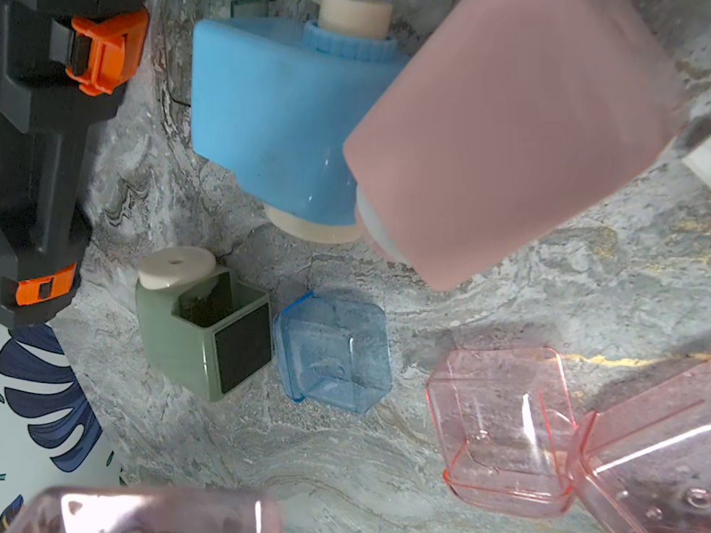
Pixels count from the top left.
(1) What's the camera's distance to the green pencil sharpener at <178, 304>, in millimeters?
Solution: 286 mm
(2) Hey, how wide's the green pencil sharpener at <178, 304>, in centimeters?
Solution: 9.0 cm
